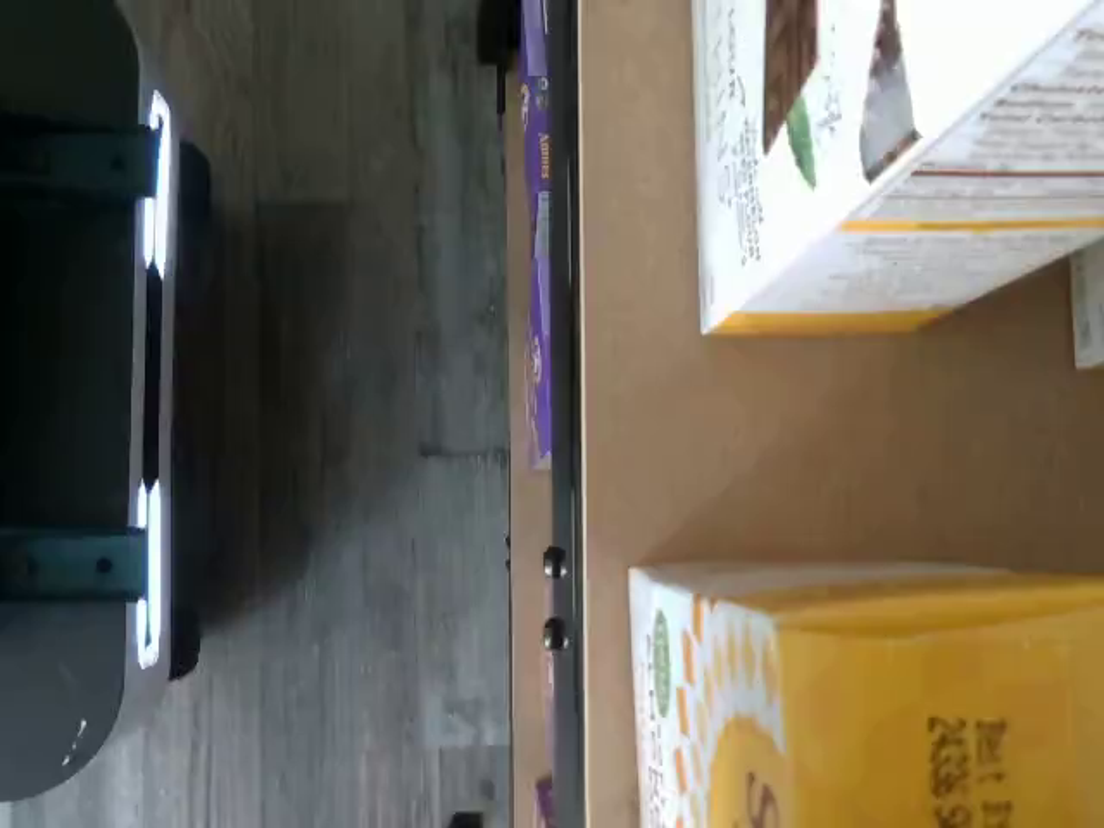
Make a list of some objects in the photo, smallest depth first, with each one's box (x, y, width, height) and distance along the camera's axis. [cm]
- yellow box: [630, 564, 474, 264], 11.5 cm
- white box: [693, 0, 411, 333], 14.5 cm
- purple box: [521, 0, 31, 467], 73.1 cm

